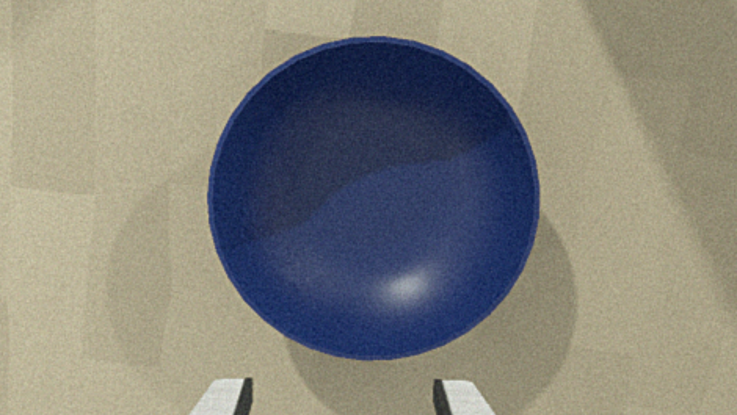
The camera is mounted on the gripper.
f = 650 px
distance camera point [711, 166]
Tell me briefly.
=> The camera sees point [711, 166] at a depth of 402 mm.
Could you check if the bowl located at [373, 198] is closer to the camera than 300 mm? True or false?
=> false
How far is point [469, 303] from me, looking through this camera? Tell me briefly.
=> Point [469, 303] sits 378 mm from the camera.
